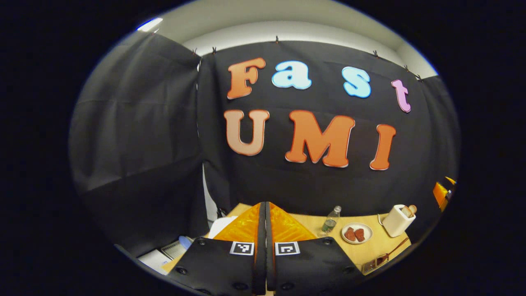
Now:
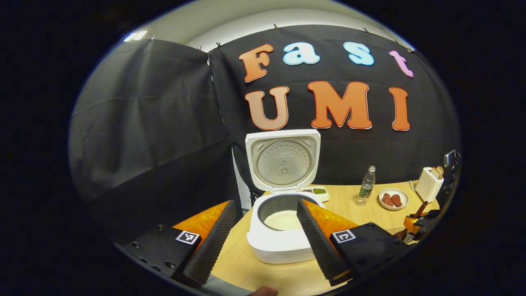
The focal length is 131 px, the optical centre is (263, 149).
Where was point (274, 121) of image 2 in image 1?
[248, 146]
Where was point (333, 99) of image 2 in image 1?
[313, 133]
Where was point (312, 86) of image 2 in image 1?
[295, 115]
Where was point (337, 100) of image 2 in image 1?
[317, 134]
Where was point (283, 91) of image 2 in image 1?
[263, 115]
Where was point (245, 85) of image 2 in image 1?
[227, 101]
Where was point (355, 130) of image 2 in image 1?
[329, 167]
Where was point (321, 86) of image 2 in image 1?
[304, 117]
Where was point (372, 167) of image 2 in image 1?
[338, 208]
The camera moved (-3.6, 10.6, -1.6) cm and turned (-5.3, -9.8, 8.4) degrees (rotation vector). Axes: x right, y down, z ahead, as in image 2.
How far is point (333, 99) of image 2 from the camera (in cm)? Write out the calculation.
Match in image 1: (313, 133)
Lens distortion: too large to triangulate
Depth by eye ≈ 60.3 cm
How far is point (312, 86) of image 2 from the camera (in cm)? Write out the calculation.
Match in image 1: (295, 115)
Lens distortion: too large to triangulate
Depth by eye ≈ 63.4 cm
